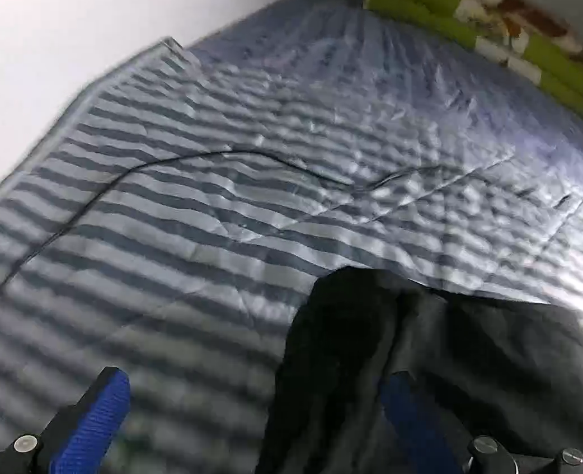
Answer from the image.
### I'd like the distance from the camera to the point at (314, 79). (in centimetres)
49.8cm.

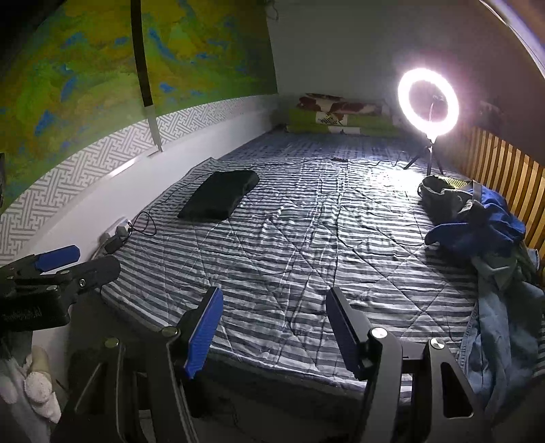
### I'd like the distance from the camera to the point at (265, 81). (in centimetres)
141.0cm.

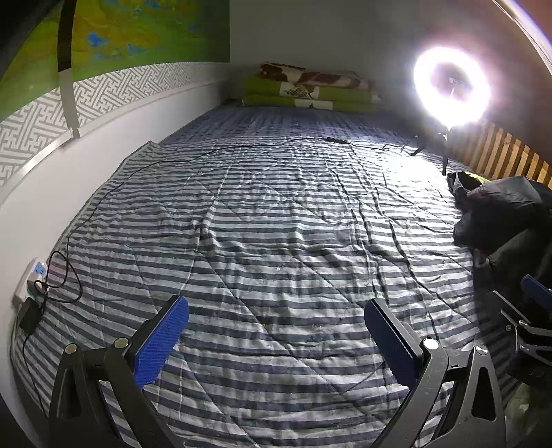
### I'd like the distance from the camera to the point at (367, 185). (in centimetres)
43.9cm.

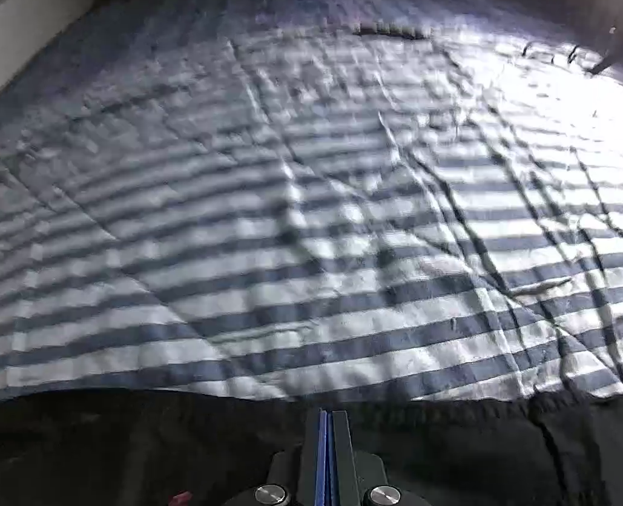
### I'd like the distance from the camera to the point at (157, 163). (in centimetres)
24.5cm.

